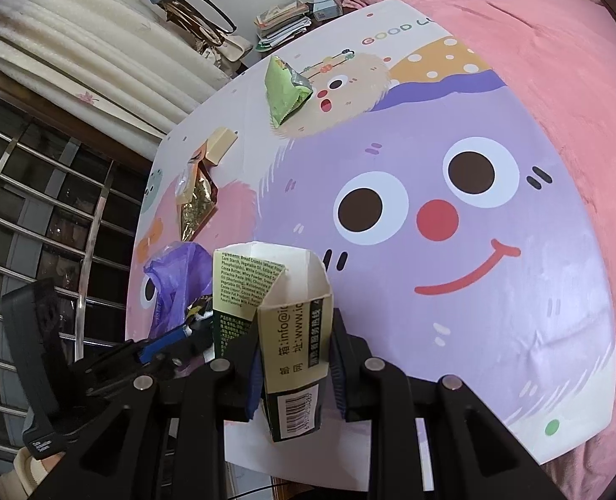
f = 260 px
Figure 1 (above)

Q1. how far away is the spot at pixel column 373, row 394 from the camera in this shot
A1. 69 mm.

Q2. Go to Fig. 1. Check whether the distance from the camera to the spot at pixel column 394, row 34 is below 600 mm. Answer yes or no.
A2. Yes.

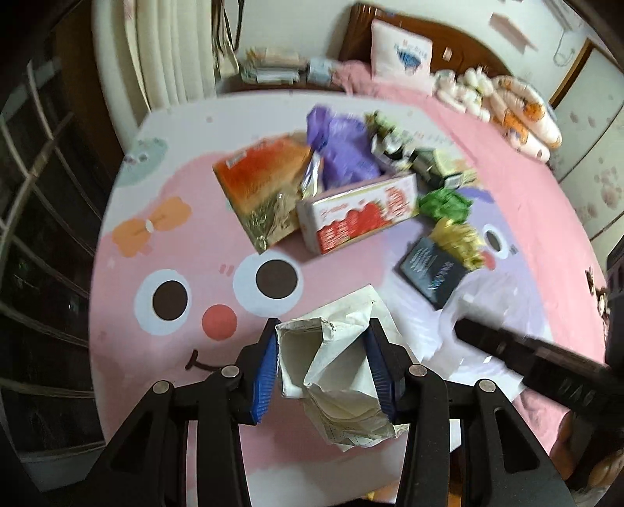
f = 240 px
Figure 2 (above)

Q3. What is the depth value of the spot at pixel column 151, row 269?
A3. 206 mm.

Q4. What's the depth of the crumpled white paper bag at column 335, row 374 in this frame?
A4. 103 mm.

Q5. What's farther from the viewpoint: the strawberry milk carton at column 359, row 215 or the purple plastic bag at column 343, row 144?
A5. The purple plastic bag.

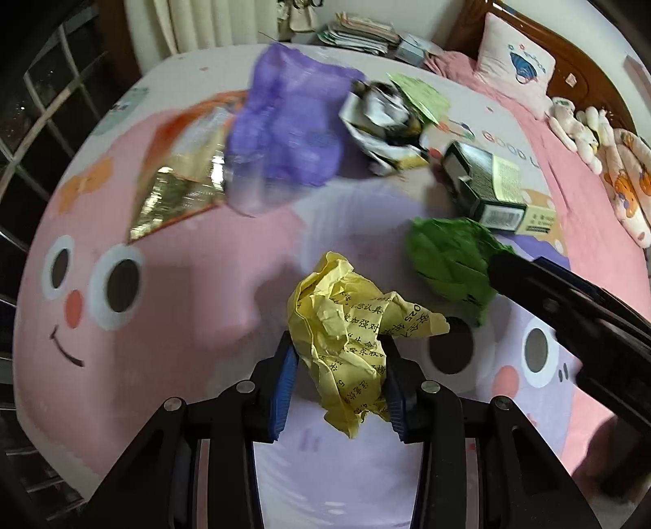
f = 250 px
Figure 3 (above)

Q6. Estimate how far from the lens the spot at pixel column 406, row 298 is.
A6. 141 mm.

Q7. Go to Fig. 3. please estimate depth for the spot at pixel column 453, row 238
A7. 120 mm.

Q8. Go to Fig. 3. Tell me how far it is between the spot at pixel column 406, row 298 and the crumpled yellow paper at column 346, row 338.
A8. 65 mm.

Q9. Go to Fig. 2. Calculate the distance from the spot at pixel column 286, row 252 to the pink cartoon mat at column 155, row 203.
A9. 179 mm.

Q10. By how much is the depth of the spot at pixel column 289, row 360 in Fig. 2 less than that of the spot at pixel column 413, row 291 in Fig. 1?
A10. 66 mm.

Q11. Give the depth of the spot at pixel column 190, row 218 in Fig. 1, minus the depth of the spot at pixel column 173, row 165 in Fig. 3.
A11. 181 mm.

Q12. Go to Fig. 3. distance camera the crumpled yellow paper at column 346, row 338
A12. 89 mm.

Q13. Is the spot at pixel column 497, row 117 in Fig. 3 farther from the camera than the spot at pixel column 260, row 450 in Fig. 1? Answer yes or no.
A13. Yes.

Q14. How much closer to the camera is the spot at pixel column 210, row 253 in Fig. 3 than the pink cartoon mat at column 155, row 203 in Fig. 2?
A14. 104 mm.

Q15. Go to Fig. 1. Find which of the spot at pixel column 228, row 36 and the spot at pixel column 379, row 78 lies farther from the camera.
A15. The spot at pixel column 228, row 36.

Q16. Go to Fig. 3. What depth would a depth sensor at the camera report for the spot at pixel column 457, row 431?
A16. 52 mm.

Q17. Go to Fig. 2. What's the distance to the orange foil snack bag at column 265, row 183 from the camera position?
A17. 251 mm.

